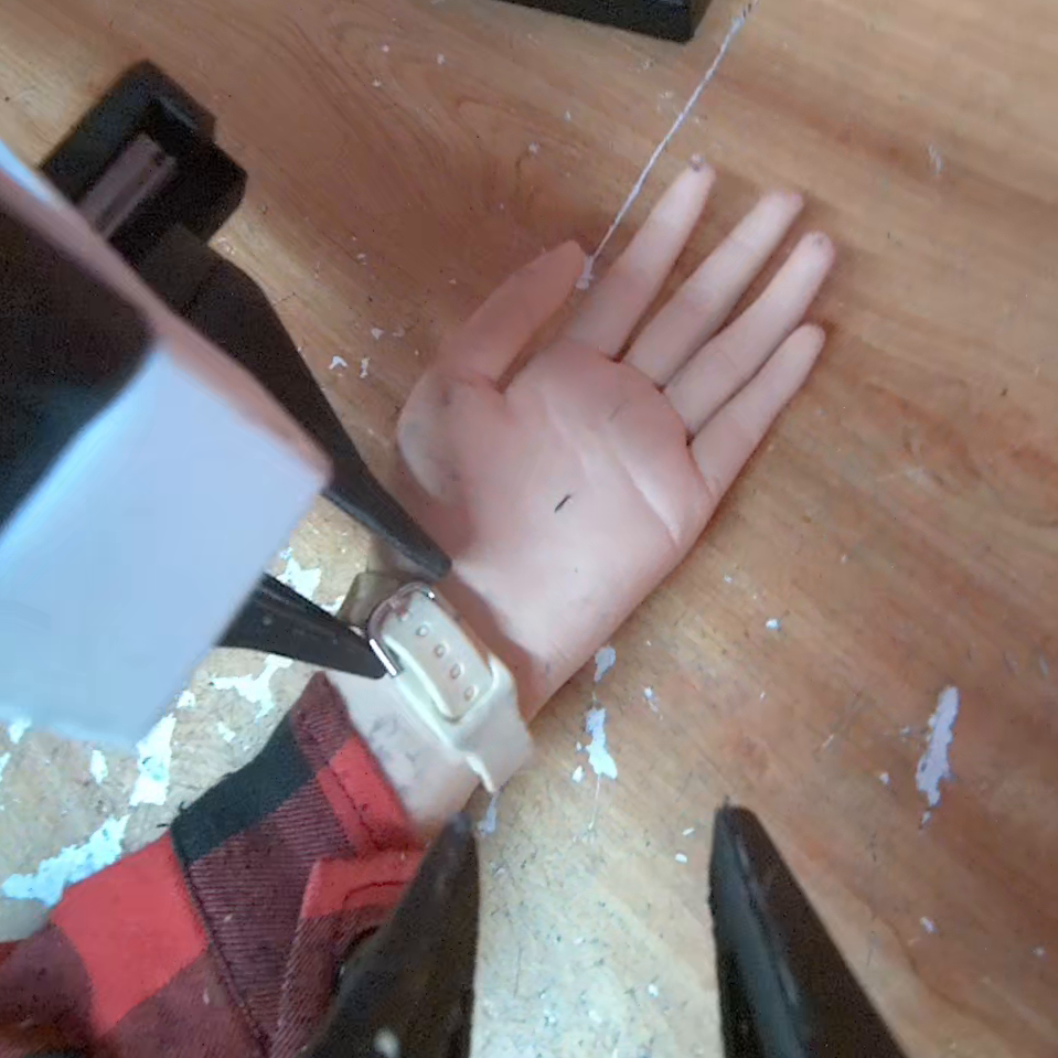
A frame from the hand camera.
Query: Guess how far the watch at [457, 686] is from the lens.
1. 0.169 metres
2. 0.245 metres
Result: 1
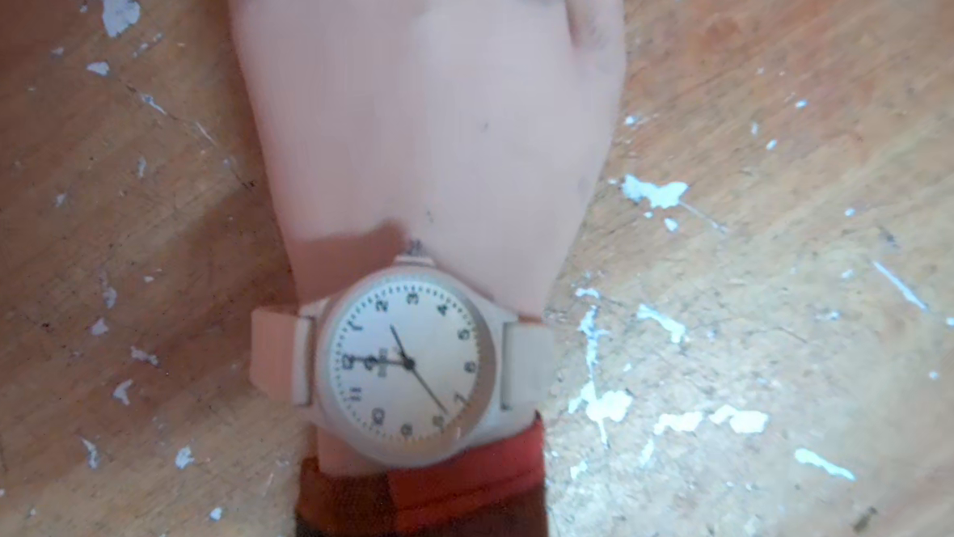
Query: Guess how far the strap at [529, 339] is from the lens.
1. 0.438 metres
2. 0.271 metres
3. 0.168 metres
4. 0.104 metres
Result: 4
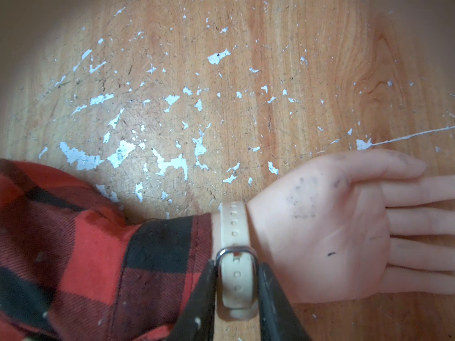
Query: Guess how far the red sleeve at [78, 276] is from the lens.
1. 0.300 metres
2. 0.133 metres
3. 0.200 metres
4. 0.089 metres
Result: 4
